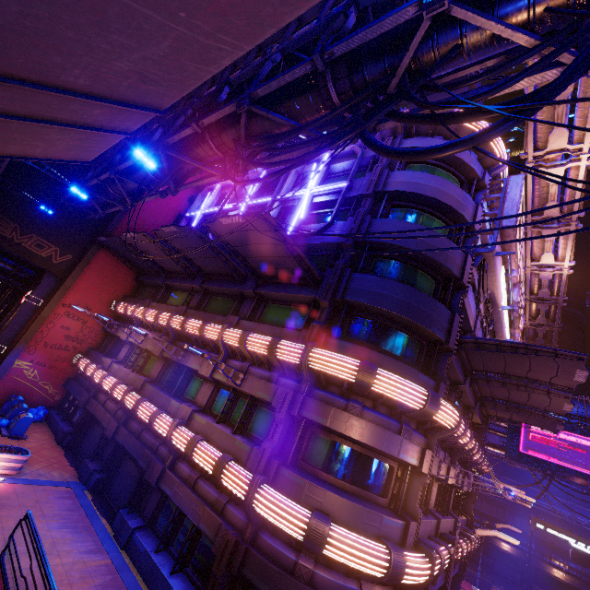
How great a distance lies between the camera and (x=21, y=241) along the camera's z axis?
68.8 feet

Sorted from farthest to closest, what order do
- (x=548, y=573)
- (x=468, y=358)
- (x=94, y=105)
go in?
(x=548, y=573) > (x=468, y=358) > (x=94, y=105)

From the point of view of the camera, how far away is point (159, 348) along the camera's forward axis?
680 inches

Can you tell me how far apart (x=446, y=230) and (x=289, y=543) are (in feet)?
45.7

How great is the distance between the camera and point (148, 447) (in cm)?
1404

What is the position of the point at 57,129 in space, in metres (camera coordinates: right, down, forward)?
(-4.61, -3.21, 5.73)

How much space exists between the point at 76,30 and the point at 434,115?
522 centimetres

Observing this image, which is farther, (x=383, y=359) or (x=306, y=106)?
(x=383, y=359)

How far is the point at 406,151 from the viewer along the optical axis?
488 centimetres

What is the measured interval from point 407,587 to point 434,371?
6.98 m

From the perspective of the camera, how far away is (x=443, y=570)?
10.4m

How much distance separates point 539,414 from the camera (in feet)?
58.9

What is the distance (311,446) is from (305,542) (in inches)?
109

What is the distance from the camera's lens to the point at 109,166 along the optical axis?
1636cm

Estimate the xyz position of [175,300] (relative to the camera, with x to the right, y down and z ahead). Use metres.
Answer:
(-8.51, 0.36, 21.03)

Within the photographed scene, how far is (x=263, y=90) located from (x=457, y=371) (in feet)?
46.5

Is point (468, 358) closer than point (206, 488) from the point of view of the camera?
No

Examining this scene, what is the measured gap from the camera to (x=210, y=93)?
36.6 ft

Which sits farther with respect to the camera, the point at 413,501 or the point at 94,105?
the point at 413,501

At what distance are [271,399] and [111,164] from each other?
15.5m

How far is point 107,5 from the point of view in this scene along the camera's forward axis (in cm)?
288

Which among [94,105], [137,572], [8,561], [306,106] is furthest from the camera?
[137,572]

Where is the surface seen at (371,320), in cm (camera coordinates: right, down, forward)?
(309, 103, 1197)
